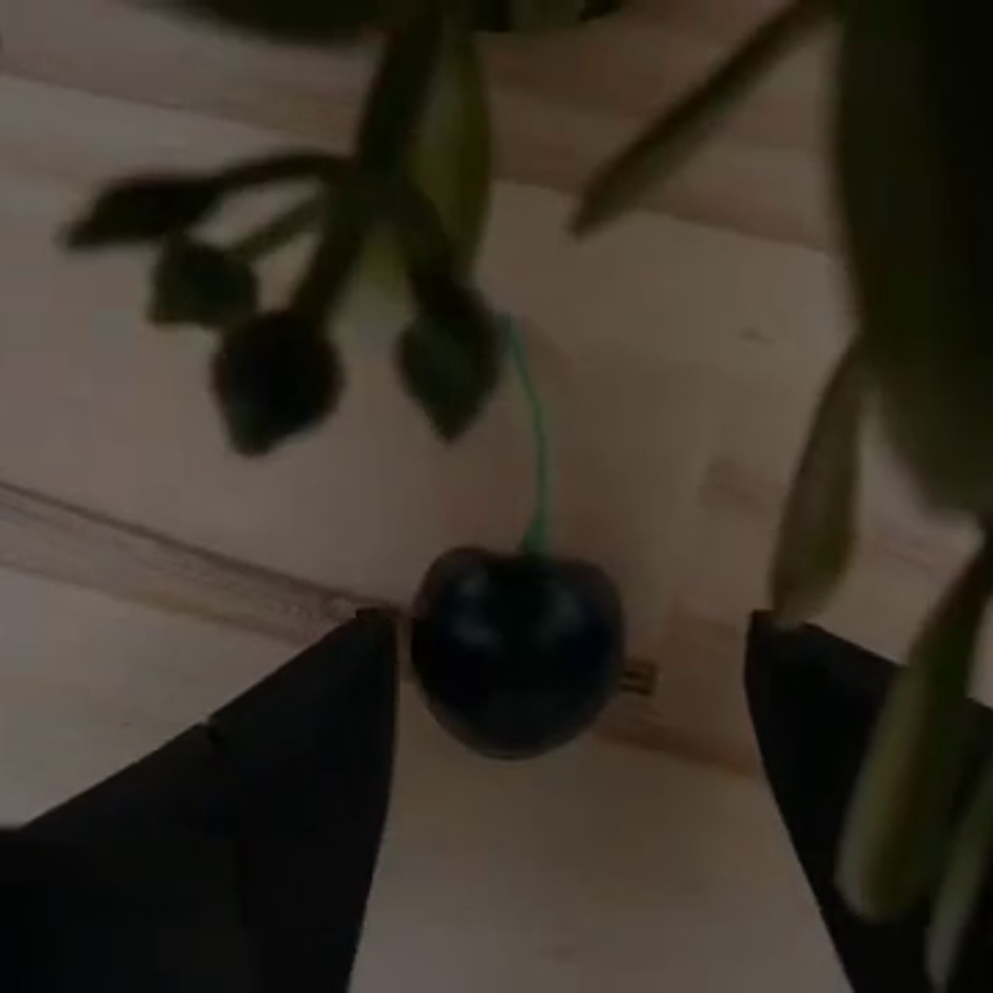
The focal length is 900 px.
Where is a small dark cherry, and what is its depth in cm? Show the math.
Pixel: (517, 624)
Edge pixels: (517, 555), (517, 757)
Span in the image = 757 - 555 = 202 px
Real span ≈ 2.5 cm
Distance = focal length · real span / span in the image = 900 · 2.5 / 202 = 11.1 cm
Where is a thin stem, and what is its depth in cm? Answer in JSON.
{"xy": [547, 464], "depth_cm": 12.2}
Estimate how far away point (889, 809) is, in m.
0.075
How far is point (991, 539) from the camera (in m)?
0.119
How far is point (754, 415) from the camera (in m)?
0.120
